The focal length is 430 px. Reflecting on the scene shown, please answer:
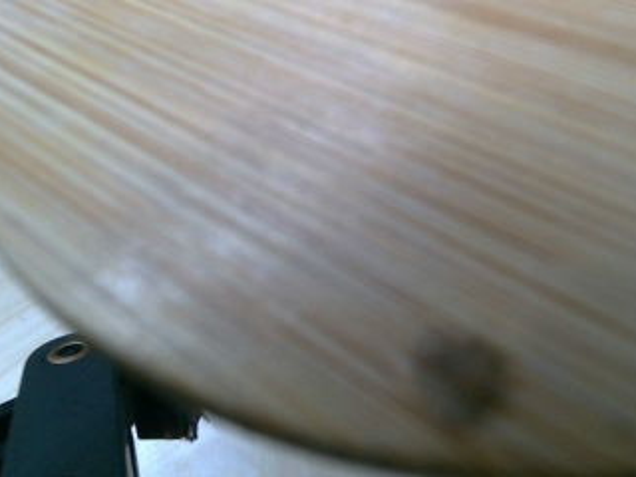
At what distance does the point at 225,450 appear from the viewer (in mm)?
207

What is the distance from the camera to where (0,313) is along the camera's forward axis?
0.28 metres

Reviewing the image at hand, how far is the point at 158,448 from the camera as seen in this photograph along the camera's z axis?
21.1 centimetres

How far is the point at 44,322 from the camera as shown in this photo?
26.8cm
